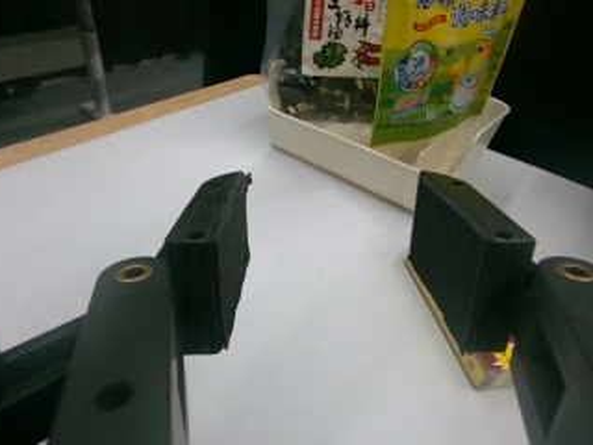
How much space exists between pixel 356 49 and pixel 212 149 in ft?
0.631

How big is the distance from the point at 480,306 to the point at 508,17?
0.378 metres

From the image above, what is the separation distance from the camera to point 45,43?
60.45 inches

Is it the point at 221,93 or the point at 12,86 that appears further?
the point at 12,86

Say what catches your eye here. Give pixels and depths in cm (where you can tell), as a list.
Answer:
- cream tray (358,152): 39.9 cm
- box (477,358)

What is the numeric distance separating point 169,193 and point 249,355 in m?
0.191

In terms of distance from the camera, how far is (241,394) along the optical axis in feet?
0.784

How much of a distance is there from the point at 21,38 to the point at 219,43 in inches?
28.36

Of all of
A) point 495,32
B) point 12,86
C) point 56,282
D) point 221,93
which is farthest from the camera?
point 12,86

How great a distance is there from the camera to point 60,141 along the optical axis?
1.514 ft

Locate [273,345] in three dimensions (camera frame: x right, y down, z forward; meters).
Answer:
(-0.015, 0.082, 0.268)

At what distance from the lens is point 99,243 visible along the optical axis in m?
0.323

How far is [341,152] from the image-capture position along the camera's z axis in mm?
413

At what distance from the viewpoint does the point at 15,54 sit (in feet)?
4.875

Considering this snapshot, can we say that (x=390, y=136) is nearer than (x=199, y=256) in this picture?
No

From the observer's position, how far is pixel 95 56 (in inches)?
64.95

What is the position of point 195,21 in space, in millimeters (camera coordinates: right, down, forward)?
(-627, -1250, 2507)

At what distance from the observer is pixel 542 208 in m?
0.442
